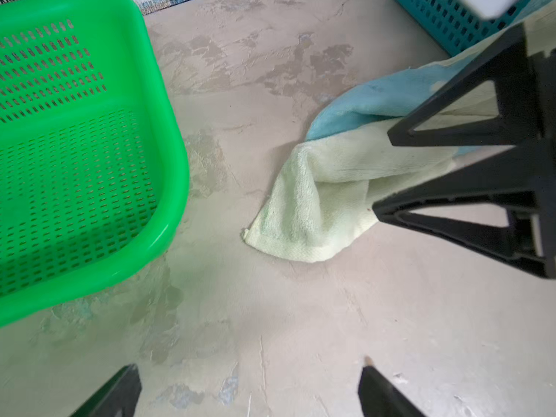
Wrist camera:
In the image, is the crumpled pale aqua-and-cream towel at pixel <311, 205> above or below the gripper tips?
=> The crumpled pale aqua-and-cream towel at pixel <311, 205> appears above the gripper tips in the image.
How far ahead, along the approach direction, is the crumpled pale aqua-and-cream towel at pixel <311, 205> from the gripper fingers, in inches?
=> To be level with the crumpled pale aqua-and-cream towel at pixel <311, 205>, the gripper must still advance 5.1 in.
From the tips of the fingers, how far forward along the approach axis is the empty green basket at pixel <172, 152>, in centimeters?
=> In the gripper's forward direction, the gap from the tips to the empty green basket at pixel <172, 152> measures 9.9 cm.
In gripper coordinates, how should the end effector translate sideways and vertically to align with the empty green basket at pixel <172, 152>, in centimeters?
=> Aligning the claw with the empty green basket at pixel <172, 152> in the gripper frame takes 4.7 cm left and 4.8 cm up.
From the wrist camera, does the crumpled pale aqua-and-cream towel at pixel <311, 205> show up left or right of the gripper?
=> In this image, the crumpled pale aqua-and-cream towel at pixel <311, 205> sits on the gripper's right.
